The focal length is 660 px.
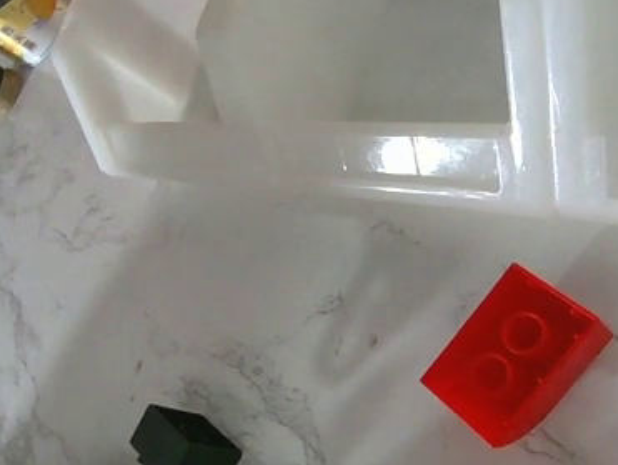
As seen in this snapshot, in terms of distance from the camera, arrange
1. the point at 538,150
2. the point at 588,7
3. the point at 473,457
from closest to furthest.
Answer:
the point at 588,7
the point at 538,150
the point at 473,457

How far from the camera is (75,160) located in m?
0.43

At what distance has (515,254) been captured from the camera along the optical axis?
0.23m

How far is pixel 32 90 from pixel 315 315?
354mm

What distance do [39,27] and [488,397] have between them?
1.467 ft

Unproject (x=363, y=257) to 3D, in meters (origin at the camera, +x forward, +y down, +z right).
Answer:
(0.268, 0.010, 0.022)

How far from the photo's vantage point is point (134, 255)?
0.36 metres

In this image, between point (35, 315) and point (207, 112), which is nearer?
point (207, 112)

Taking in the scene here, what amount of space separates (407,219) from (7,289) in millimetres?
296

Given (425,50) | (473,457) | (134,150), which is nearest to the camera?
(473,457)

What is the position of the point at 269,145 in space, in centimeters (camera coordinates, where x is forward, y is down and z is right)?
(25.7, -3.3, -1.6)

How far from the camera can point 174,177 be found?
310 mm

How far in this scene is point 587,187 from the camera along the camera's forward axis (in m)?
0.19

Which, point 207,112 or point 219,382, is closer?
point 219,382

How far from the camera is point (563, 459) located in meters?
0.20

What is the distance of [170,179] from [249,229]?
0.04 metres

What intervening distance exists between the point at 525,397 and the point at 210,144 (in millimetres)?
162

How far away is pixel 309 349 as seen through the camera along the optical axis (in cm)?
26.7

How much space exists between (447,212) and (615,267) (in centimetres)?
6.4

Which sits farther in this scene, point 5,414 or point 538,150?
point 5,414

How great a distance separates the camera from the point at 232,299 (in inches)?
11.90

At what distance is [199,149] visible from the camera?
287 millimetres

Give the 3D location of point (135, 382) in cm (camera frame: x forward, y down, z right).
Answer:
(32.1, 7.5, -8.7)
